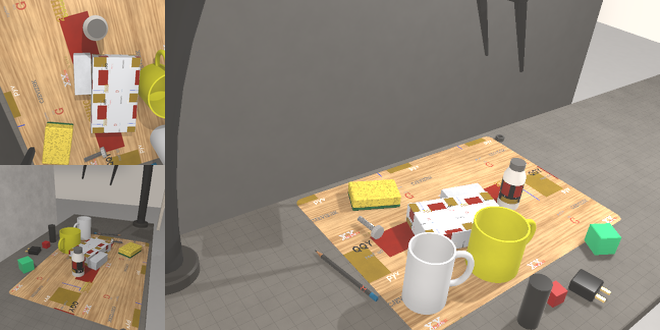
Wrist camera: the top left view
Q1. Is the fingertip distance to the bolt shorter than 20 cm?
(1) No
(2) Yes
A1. 1

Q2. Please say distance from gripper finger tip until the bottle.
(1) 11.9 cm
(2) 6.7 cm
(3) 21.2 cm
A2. 3

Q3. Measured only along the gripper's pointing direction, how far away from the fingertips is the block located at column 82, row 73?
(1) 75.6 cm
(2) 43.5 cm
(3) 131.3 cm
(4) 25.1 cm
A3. 4

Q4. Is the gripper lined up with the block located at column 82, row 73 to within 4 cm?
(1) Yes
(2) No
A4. 2

